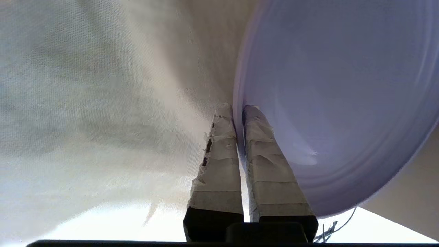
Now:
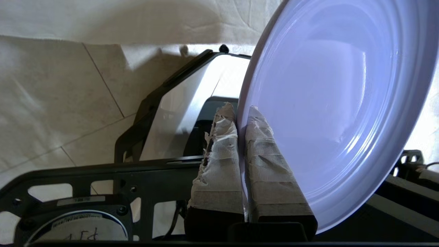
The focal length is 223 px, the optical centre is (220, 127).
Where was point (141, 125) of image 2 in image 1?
out of view
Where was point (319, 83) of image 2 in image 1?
out of view
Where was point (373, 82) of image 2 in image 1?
out of view
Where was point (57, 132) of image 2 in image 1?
out of view
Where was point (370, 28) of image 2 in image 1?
out of view
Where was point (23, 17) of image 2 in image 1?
out of view
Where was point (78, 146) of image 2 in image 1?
out of view
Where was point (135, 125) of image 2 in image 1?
out of view
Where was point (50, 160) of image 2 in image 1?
out of view
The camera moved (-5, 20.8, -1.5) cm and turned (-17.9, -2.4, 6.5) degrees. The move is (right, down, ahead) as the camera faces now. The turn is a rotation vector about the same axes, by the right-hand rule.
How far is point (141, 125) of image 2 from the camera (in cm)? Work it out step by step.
In image 1: out of view, so can't triangulate
Estimated depth ≈ 44.8 cm
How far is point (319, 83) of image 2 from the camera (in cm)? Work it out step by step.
In image 1: out of view, so can't triangulate
Estimated depth ≈ 17.1 cm
